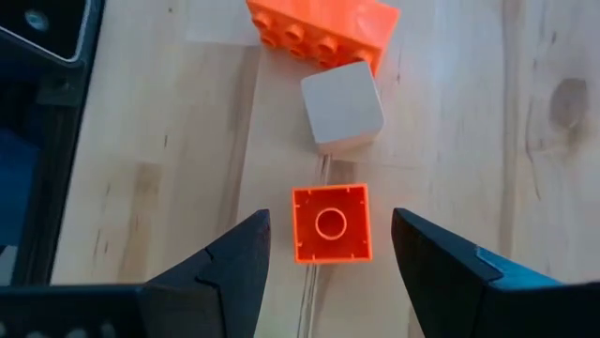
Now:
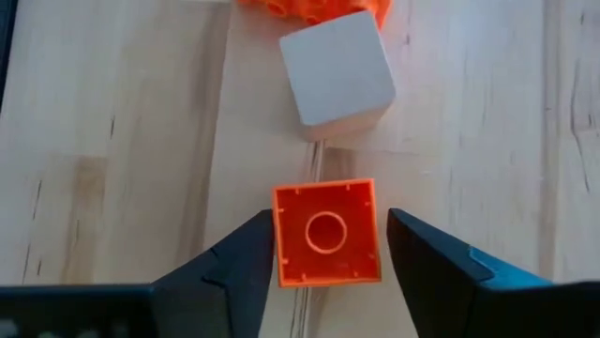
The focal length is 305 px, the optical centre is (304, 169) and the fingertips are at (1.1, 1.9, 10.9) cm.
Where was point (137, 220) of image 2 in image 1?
[183, 213]
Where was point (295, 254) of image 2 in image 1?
[307, 240]
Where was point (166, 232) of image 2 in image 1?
[205, 222]
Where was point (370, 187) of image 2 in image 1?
[364, 190]
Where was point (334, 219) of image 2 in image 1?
[337, 214]
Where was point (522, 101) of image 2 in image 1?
[487, 127]
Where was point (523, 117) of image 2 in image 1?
[488, 140]
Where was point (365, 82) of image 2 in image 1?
[361, 113]
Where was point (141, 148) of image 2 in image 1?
[188, 158]
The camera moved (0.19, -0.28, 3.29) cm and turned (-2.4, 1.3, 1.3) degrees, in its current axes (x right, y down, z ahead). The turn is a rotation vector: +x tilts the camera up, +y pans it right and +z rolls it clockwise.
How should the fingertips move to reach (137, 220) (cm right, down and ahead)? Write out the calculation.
Match in image 1: (183, 213)
Lens distortion: small
With the camera's turn undone = (183, 213) rotated by (2.4, -1.3, -1.3) degrees = (176, 203)
Disparity in x = 176 - 137 = 39 px
Pixels from centre = 176 - 304 = -128 px
Depth = (focal length * move right - pixels from centre * move ahead) / disparity = (305 * 0.19 - (-128) * 3.29) / 39 = (57.95 - (-421.12)) / 39 = 479.07 / 39 = 12.3 cm
Right of the camera = (x - centre x) * depth / focal length = (137 - 304) * 12.3 / 305 = -6.7 cm
Down from the camera = (y - centre y) * depth / focal length = (220 - 169) * 12.3 / 305 = 2.1 cm
From the fingertips = (right, down, depth) - fingertips = (-6.7, 2.1, 12.3) - (1.1, 1.9, 10.9) = (-7.8, 0.2, 1.4) cm
Between the fingers? no
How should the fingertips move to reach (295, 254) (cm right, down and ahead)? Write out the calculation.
Match in image 1: (307, 240)
Lens distortion: small
With the camera's turn undone = (307, 240) rotated by (2.4, -1.3, -1.3) degrees = (302, 227)
Disparity in y = 227 - 254 = -27 px
Pixels from centre = 227 - 169 = 58 px
Depth = (focal length * move down - pixels from centre * move ahead) / disparity = (305 * (-0.28) - 58 * 3.29) / (-27) = (-85.4 - 190.82) / (-27) = -276.22 / (-27) = 10.2 cm
Right of the camera = (x - centre x) * depth / focal length = (295 - 304) * 10.2 / 305 = -0.3 cm
Down from the camera = (y - centre y) * depth / focal length = (254 - 169) * 10.2 / 305 = 2.8 cm
From the fingertips = (right, down, depth) - fingertips = (-0.3, 2.8, 10.2) - (1.1, 1.9, 10.9) = (-1.4, 0.9, -0.7) cm
Between the fingers? yes
